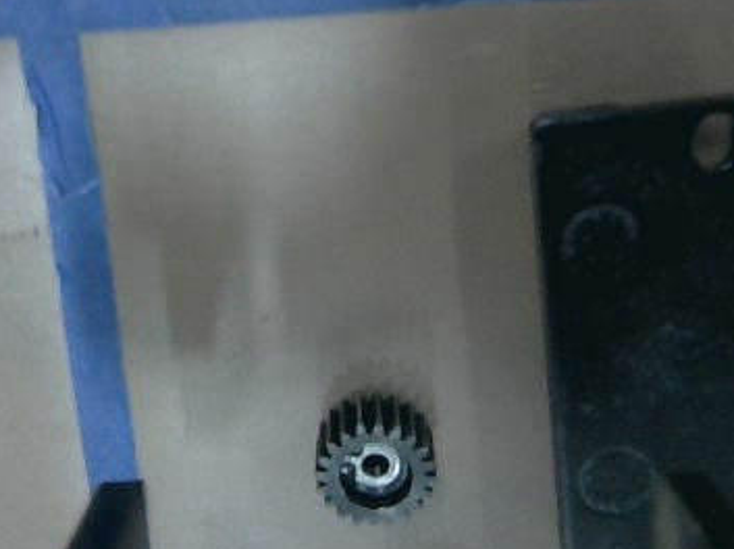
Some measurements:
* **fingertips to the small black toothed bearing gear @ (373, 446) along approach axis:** 0.013 m.
